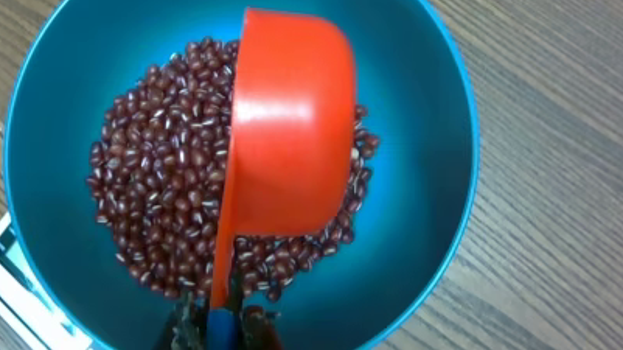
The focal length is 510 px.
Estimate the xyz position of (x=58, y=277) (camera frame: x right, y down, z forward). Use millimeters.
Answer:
(-91, 37, 172)

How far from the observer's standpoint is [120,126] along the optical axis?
220 mm

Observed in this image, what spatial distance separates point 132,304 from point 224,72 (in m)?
0.108

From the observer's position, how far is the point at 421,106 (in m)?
0.206

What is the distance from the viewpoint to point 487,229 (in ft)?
0.919

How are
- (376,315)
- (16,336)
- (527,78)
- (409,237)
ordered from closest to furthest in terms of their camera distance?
(376,315) < (409,237) < (16,336) < (527,78)

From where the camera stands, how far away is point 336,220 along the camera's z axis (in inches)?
9.08

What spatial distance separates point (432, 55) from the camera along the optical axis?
0.620 feet

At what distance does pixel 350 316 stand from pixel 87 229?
11.3cm

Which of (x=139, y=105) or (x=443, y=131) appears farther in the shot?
(x=139, y=105)

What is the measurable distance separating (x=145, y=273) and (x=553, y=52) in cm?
24.5

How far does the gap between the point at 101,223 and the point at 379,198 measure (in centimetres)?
12.3

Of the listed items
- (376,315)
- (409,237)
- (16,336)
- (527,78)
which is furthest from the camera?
(527,78)

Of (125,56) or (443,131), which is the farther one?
(125,56)

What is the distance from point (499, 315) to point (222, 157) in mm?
164

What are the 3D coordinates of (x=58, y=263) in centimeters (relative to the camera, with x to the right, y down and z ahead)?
(-9.4, 3.3, 17.7)

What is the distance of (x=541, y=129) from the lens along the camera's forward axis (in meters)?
0.289

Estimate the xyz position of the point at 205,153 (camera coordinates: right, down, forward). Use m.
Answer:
(-0.046, -0.009, 0.212)

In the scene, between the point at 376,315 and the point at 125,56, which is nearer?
the point at 376,315

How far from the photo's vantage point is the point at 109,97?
0.222m

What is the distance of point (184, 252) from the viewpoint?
0.209 meters

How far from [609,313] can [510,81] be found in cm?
12.6

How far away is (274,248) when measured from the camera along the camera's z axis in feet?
0.740
